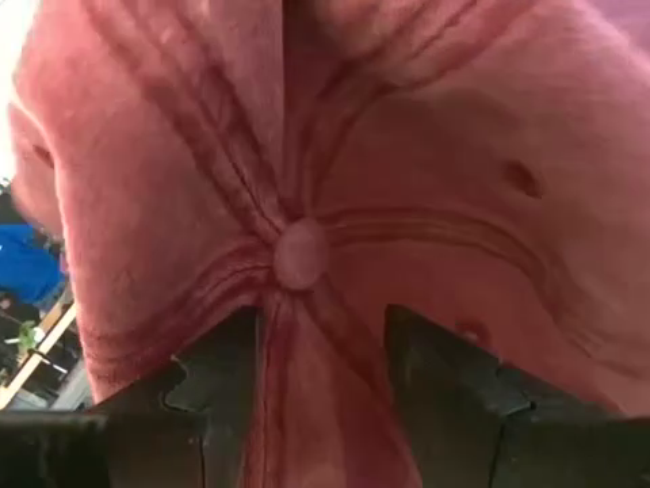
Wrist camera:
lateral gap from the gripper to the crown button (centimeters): 0.7 left
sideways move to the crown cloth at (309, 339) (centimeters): 0.4 left
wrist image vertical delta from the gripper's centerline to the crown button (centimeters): 1.8 up
